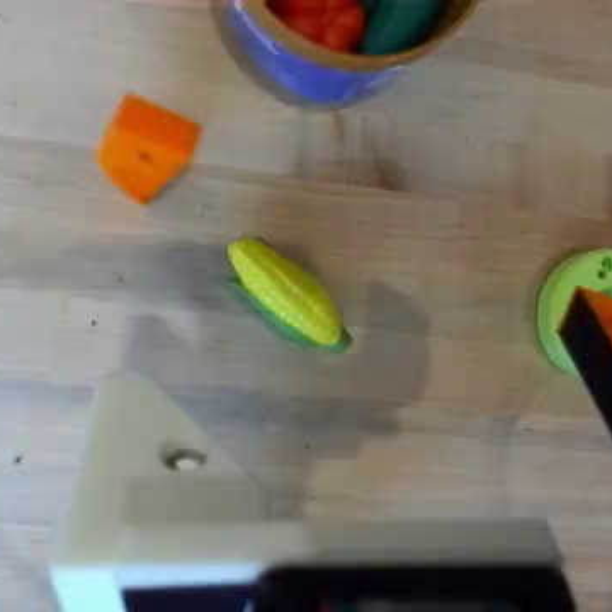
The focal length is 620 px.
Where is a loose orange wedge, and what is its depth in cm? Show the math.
Position in the image: (148, 147)
Opposite edges: (125, 192), (166, 109)
Apparent span = √((166 - 125)² + (192 - 109)²) = 93 px
Real span ≈ 6.7 cm
Depth = focal length · real span / apparent span = 620 · 6.7 / 93 = 44.7 cm
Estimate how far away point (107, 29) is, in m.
0.465
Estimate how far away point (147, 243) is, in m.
0.461
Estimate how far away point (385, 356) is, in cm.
48.5
